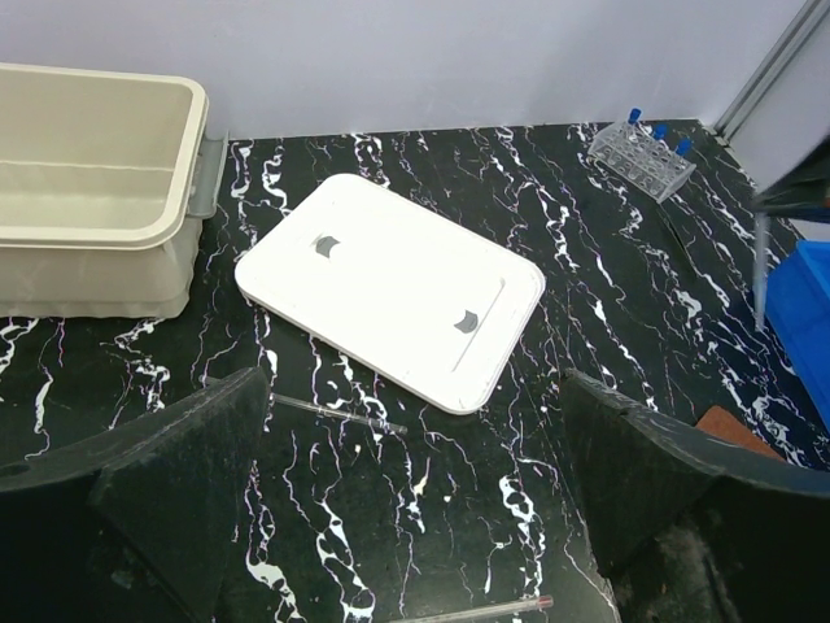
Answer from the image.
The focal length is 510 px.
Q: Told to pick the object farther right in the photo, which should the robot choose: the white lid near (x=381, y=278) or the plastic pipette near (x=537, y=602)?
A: the plastic pipette
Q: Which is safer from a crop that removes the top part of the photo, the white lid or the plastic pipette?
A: the plastic pipette
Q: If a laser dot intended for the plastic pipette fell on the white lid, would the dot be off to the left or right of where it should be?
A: left
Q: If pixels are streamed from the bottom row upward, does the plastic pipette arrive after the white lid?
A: no
